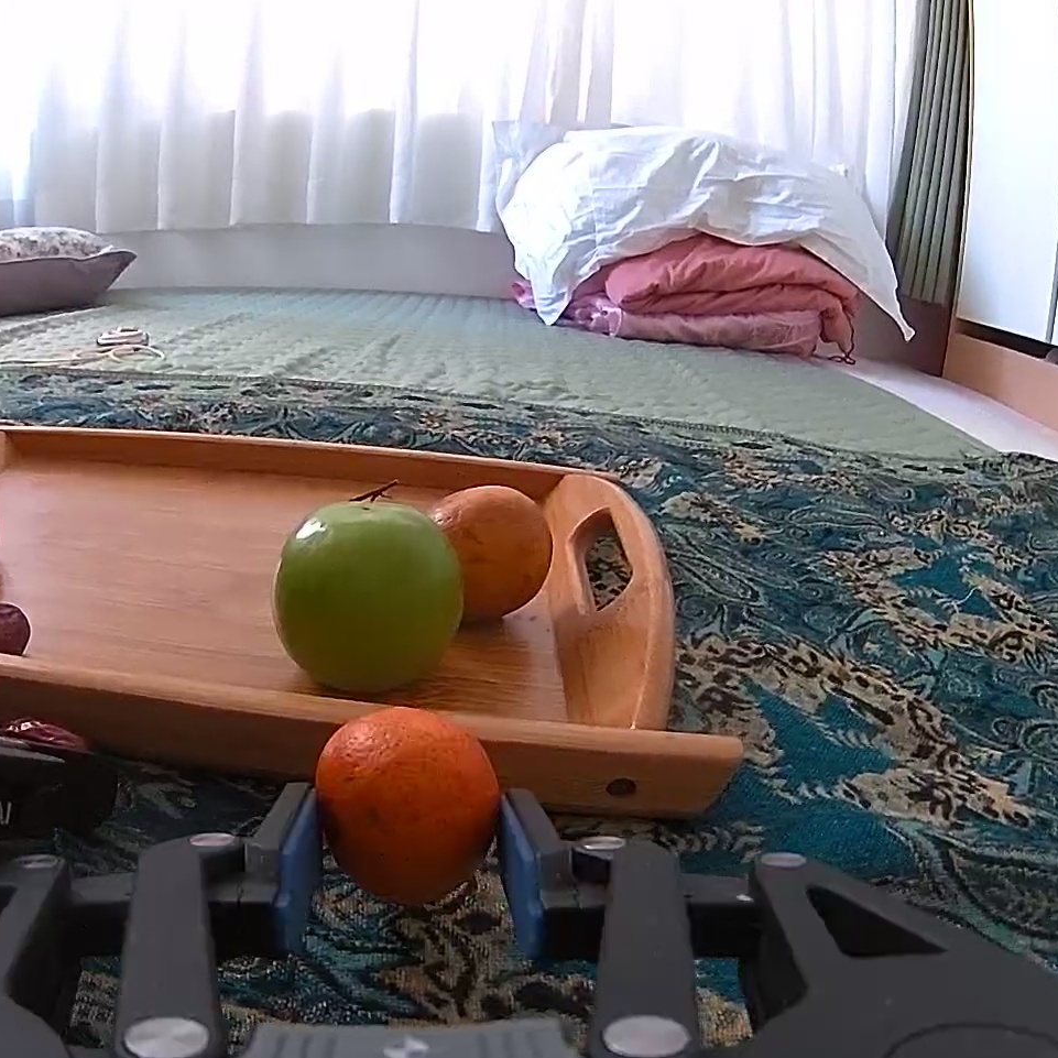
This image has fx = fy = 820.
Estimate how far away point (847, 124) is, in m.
1.407
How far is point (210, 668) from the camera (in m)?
0.261
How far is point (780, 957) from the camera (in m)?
0.072
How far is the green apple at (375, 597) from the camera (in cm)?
24.6
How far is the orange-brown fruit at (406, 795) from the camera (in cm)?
14.6
